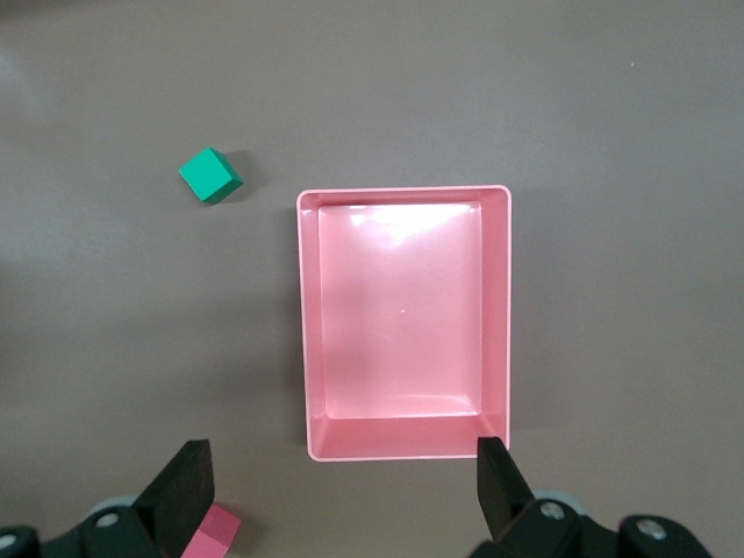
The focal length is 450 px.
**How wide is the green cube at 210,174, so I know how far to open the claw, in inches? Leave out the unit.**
2.2

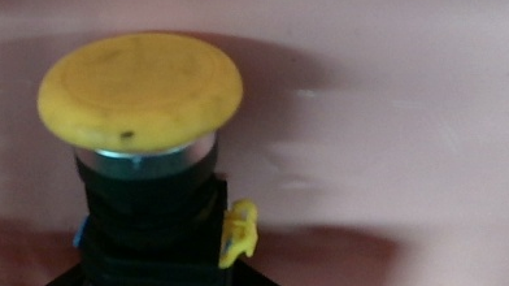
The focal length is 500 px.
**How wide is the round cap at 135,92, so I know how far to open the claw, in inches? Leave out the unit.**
1.5

